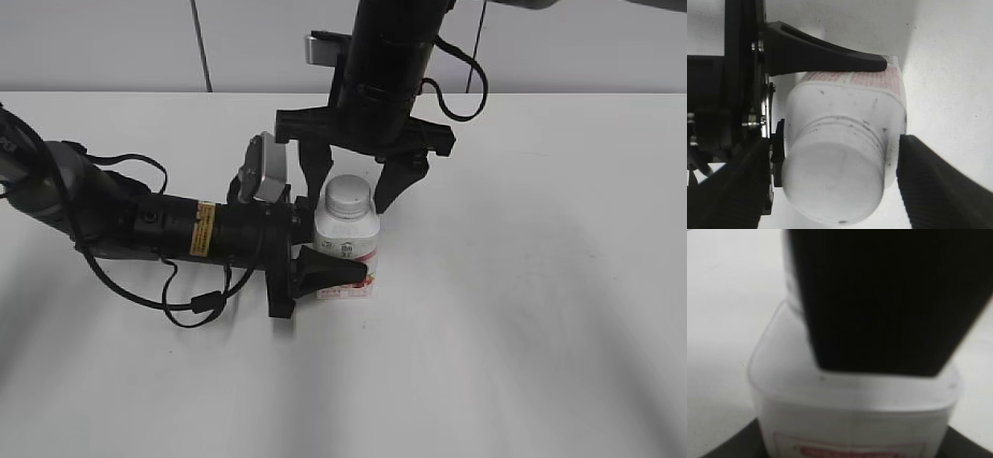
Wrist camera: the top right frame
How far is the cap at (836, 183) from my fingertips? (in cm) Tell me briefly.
The gap between the jaw tips and the cap at (836, 183) is about 2.5 centimetres.
